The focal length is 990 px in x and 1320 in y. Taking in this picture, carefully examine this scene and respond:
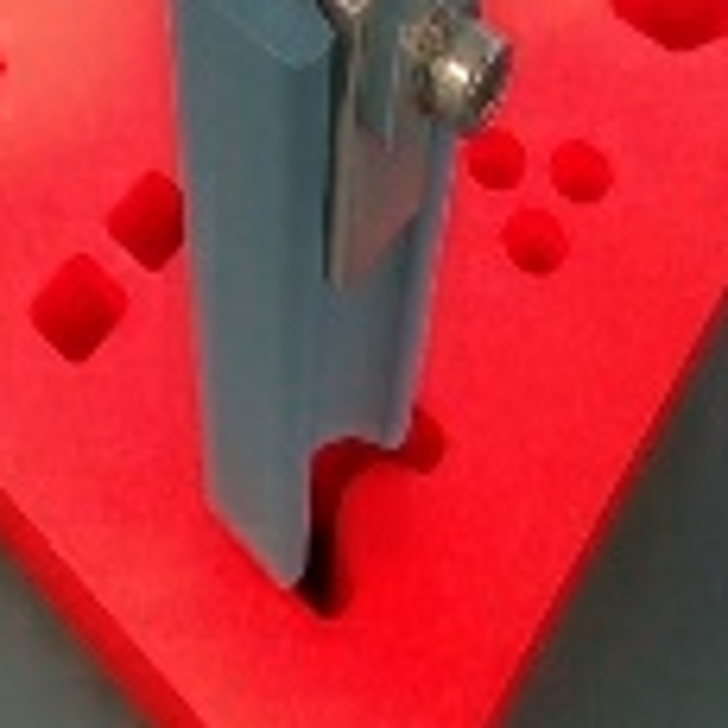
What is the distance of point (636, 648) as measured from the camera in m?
0.245

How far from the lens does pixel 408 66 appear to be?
11.9 cm

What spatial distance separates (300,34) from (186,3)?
1.6cm

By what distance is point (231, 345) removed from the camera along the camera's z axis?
160mm

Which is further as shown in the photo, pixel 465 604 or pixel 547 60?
pixel 547 60

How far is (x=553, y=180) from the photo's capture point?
24.7 cm

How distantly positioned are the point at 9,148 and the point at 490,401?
0.125 metres

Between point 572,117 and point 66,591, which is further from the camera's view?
point 572,117

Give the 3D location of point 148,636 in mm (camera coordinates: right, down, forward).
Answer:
(-42, 40, 188)

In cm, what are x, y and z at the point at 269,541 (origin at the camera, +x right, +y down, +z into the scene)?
(-1.8, 2.5, 18.5)

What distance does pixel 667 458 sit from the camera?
26.7 cm

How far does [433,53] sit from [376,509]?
9.7 cm

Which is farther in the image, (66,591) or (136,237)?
(136,237)

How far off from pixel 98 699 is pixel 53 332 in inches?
2.62

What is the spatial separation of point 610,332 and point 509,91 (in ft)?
0.185

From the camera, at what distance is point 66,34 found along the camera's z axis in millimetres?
252

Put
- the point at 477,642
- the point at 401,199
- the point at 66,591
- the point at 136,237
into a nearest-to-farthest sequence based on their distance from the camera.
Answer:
1. the point at 401,199
2. the point at 477,642
3. the point at 66,591
4. the point at 136,237

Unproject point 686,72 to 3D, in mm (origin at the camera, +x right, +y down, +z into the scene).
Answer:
(79, -54, 256)

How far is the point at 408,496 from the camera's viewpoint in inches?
8.00

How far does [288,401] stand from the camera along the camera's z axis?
0.159 meters

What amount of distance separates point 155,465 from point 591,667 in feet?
0.366

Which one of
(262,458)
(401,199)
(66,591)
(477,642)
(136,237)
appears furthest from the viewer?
(136,237)

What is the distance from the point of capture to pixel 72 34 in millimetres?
252
